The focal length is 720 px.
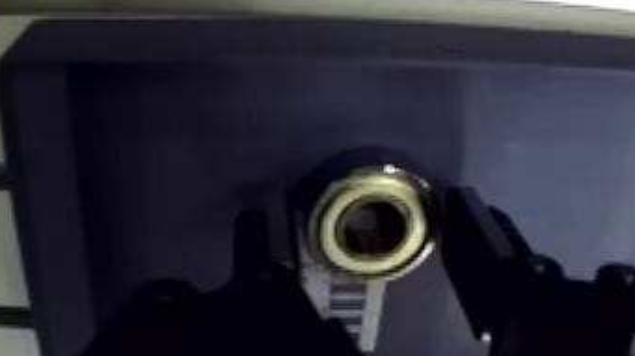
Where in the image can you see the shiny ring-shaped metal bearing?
(377,222)

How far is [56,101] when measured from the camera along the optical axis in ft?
0.459

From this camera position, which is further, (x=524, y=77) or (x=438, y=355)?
(x=438, y=355)

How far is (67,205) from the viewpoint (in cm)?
15.2

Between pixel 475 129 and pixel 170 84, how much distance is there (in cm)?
7.7

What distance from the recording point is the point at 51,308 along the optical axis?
16.3 centimetres

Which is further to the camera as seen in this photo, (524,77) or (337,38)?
(524,77)

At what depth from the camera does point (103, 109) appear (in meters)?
0.166

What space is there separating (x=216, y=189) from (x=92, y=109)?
0.038 m

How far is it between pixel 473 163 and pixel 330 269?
0.152 feet

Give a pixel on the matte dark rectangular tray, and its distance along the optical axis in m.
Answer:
(133, 107), 0.167 m

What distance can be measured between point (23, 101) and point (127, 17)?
0.039 metres

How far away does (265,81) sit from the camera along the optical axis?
16.8cm

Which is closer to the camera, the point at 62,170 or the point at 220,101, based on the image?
the point at 62,170

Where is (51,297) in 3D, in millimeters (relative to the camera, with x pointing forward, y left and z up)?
(162, 63, -29)

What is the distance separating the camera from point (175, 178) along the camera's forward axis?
0.178m

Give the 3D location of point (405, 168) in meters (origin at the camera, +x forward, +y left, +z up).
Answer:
(0.176, -0.022, 0.002)

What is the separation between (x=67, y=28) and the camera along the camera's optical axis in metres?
0.148

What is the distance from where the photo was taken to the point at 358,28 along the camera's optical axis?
0.519ft
